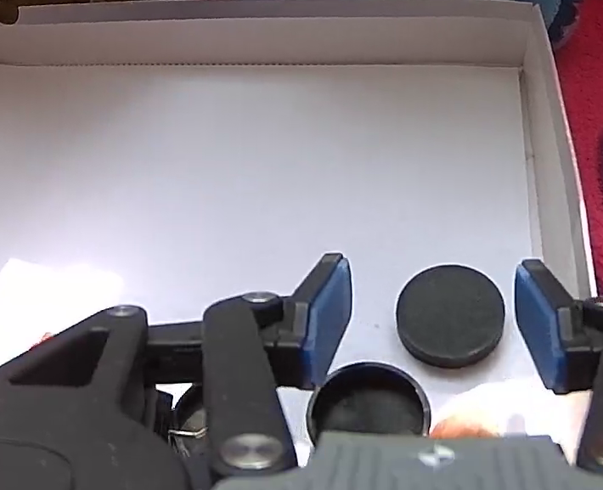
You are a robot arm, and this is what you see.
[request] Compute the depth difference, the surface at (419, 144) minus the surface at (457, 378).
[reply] 5.2 cm
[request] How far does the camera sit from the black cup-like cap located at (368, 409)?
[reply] 17.5 cm
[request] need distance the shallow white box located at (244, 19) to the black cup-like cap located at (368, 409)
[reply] 17.3 cm
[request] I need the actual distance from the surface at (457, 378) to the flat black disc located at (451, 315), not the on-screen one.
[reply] 1.9 cm
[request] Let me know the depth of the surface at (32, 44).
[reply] 29.6 cm
